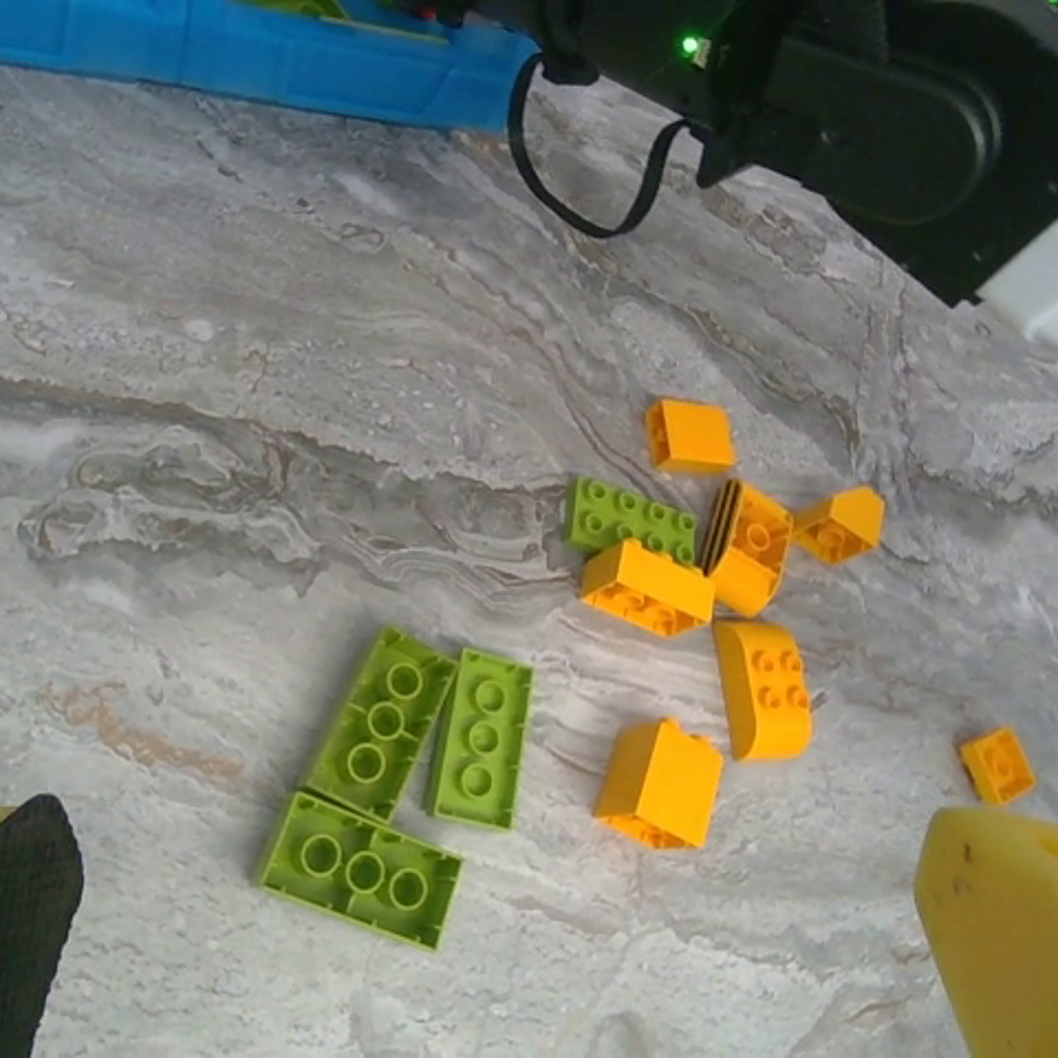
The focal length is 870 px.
Measure longest side of the green lego at (336, 860).
(A) 225 millimetres
(B) 426 millimetres
(C) 119 millimetres
(D) 63 millimetres
-> (D) 63 millimetres
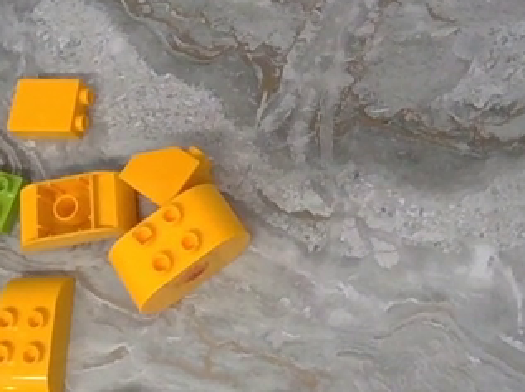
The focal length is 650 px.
Measure longest side of the orange brick at (81, 207).
(A) 17 millimetres
(B) 39 millimetres
(C) 26 millimetres
(D) 59 millimetres
-> (D) 59 millimetres
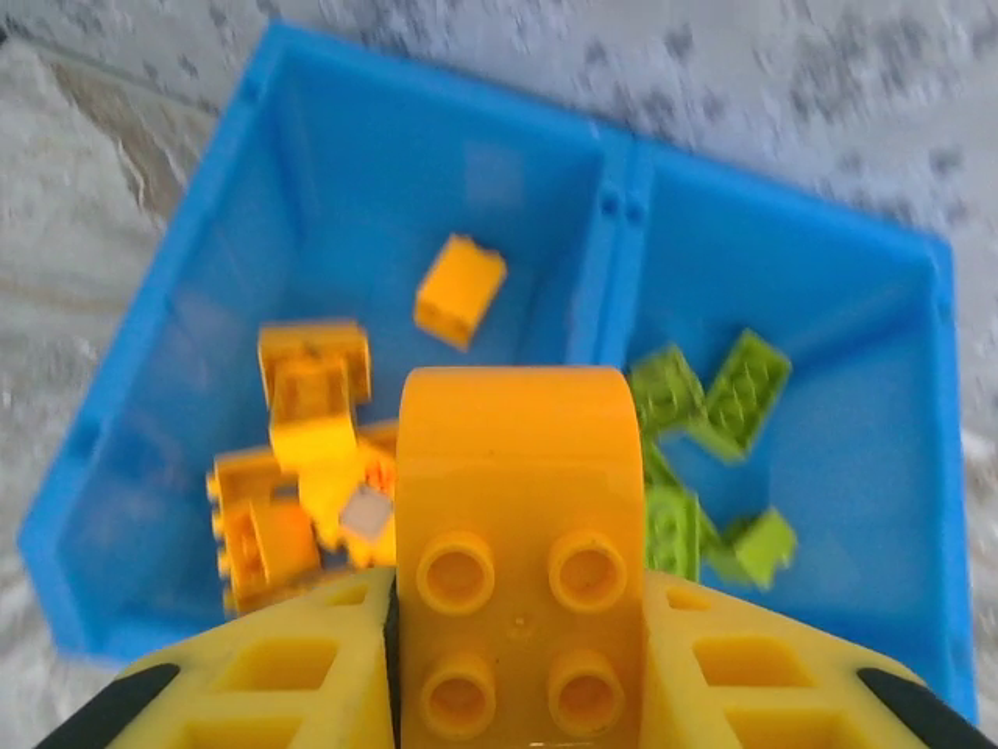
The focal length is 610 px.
Measure longest side of the orange lego at (456, 295).
(A) 250 millimetres
(B) 146 millimetres
(C) 85 millimetres
(D) 49 millimetres
-> (D) 49 millimetres
